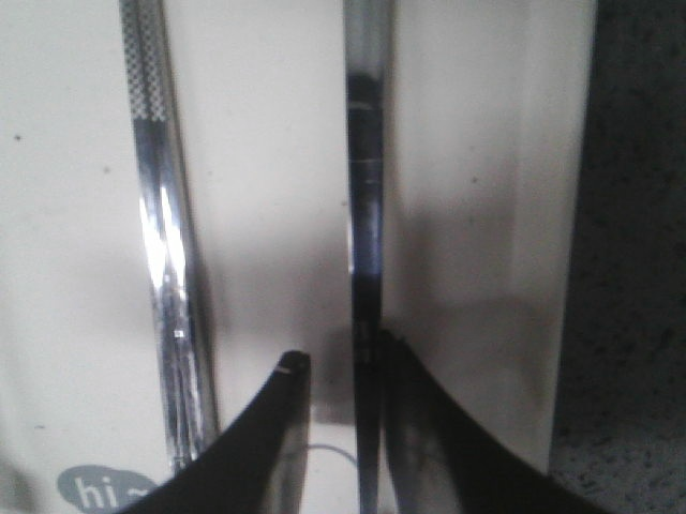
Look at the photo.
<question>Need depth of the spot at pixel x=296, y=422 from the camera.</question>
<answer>About 95 millimetres.</answer>
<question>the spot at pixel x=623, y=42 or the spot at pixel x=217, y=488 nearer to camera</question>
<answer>The spot at pixel x=217, y=488.</answer>
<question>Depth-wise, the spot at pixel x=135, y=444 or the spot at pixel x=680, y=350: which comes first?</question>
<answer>The spot at pixel x=680, y=350.</answer>
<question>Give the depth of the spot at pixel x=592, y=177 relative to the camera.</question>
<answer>About 110 millimetres.</answer>
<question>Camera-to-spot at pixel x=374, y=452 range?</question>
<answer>About 129 millimetres.</answer>
